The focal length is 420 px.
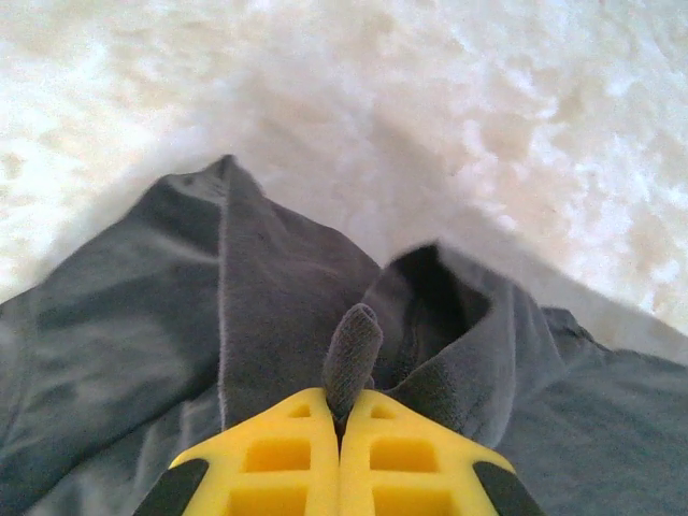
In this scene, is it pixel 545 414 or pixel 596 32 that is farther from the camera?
pixel 596 32

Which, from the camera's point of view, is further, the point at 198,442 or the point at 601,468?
the point at 601,468

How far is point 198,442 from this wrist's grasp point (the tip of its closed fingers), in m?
0.150

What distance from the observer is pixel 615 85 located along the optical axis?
0.301 metres

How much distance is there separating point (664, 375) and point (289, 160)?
0.925 ft

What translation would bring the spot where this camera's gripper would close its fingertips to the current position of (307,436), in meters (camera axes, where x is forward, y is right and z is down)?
(-0.023, -0.006, -0.005)

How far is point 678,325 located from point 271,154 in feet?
1.013

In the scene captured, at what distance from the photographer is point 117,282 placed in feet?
0.715

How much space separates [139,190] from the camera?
236mm

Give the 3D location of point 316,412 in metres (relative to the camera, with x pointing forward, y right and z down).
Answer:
(0.081, -0.004, 0.029)

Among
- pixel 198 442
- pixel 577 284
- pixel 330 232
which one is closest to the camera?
pixel 198 442

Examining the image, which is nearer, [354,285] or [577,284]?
[354,285]

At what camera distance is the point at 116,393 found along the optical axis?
0.725ft

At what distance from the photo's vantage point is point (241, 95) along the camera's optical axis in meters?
0.250

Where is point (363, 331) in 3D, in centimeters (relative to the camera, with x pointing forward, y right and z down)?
(8.9, 0.6, 1.5)

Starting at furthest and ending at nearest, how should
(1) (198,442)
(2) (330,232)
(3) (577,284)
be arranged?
(3) (577,284), (2) (330,232), (1) (198,442)

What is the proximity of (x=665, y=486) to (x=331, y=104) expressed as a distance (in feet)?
1.039

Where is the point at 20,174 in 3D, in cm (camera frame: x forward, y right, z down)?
(22.5, -17.0, -4.7)

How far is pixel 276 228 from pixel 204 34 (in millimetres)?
124

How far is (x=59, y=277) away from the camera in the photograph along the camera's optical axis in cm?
21.1

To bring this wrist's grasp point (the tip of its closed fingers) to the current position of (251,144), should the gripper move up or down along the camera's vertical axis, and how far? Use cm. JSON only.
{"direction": "up", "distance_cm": 10.3}

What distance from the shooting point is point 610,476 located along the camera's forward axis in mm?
259

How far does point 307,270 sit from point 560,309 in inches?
6.84

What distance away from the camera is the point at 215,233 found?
0.229 metres

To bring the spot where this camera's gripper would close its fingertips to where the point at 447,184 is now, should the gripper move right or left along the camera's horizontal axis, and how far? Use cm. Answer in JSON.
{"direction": "right", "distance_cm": 7.0}

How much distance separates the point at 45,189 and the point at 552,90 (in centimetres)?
32.4

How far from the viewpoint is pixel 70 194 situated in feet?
0.752
